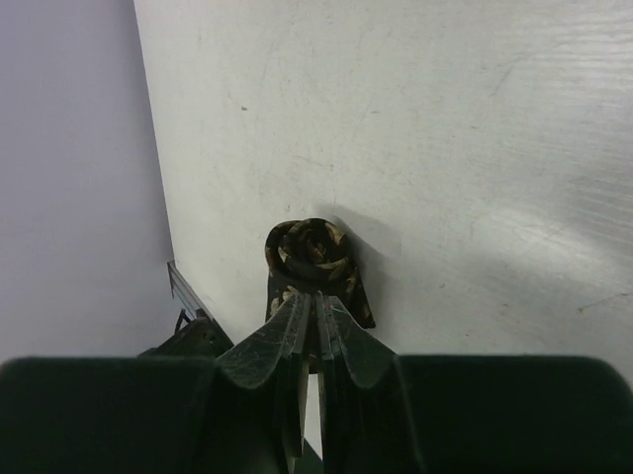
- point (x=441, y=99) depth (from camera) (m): 0.19
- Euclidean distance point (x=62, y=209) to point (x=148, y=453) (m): 0.81
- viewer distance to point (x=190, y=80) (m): 0.49
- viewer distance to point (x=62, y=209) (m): 0.70
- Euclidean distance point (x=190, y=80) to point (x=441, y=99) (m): 0.39
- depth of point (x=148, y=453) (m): 0.03
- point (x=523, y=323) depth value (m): 0.18
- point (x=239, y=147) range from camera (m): 0.41
